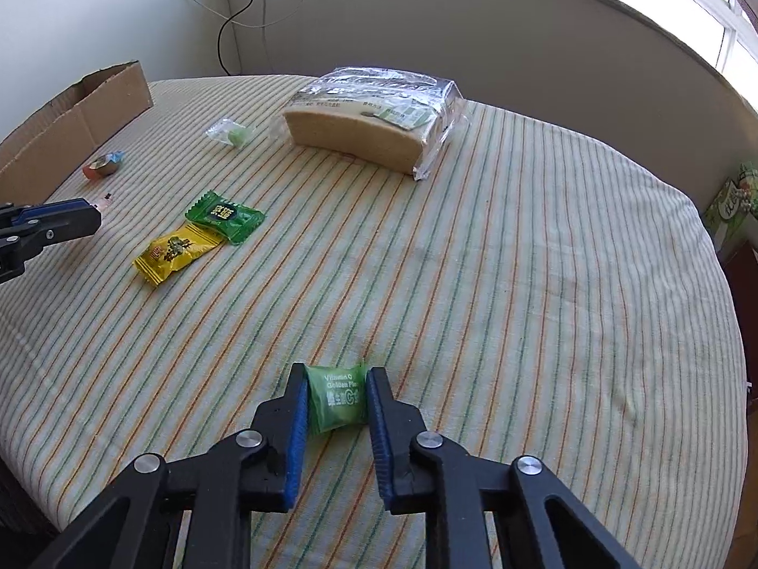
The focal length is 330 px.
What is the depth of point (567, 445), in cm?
10.1
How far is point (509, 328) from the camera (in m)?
0.135
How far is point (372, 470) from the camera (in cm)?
10.7
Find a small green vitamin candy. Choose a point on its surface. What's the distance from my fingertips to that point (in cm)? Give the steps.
Where the fingertips would meet: at (337, 384), depth ≈ 12.9 cm
Small green vitamin candy: at (336, 399), depth ≈ 10.9 cm
Forward = object depth − fingertip depth = 10.9 − 12.9 = -2.0 cm
Right of the fingertips ≈ 0.0 cm
Down from the fingertips ≈ 0.0 cm
Distance = √(forward² + right² + down²) = √((-2.0)² + 0.0² + 0.0²) = 2.0 cm
